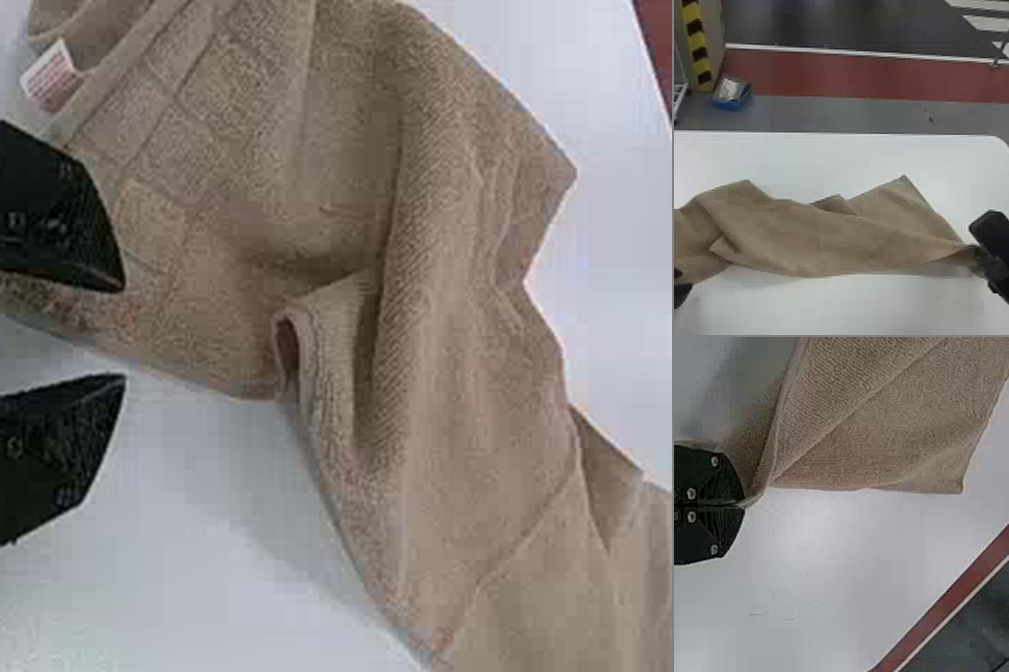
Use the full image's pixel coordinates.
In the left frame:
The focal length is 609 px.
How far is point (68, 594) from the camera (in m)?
0.209
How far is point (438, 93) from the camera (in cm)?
26.2
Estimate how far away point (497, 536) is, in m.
0.343
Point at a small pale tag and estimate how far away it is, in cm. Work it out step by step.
Pixel: (51, 77)
Edge pixels: (31, 101), (70, 61)
Span in pixels = √((70 - 31)² + (101 - 61)²) = 56 px
Real span ≈ 1.9 cm
Depth = focal length × real span / span in pixels = 609 × 1.9 / 56 = 20.7 cm
